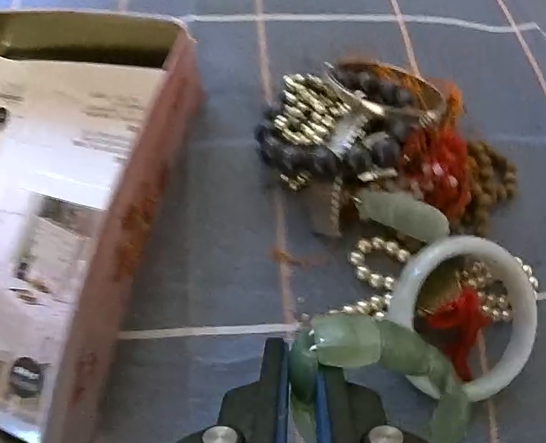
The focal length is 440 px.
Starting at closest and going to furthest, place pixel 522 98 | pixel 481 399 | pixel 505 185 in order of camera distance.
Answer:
pixel 481 399
pixel 505 185
pixel 522 98

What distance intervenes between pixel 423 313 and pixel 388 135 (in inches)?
3.14

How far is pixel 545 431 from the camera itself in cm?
16.4

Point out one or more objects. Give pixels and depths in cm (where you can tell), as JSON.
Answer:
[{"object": "green jade bracelet", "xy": [383, 353]}, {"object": "pink tin", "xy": [142, 232], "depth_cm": 18.6}]

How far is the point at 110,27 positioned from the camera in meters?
0.20

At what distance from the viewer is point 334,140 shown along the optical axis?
0.643 ft

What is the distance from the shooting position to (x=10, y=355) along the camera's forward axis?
0.17 m

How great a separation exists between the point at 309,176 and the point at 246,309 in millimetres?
65

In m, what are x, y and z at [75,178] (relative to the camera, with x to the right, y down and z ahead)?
(-0.100, -0.022, 0.205)

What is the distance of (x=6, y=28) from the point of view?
0.682 ft

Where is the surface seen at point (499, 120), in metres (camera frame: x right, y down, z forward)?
(0.132, -0.061, 0.228)

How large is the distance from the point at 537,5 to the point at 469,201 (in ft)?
0.74

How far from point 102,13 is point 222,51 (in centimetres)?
7.5

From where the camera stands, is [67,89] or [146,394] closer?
[146,394]

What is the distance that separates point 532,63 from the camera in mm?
247

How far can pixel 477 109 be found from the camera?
0.23 metres

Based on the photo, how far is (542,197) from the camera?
21.0 centimetres

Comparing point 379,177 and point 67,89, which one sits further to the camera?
point 67,89
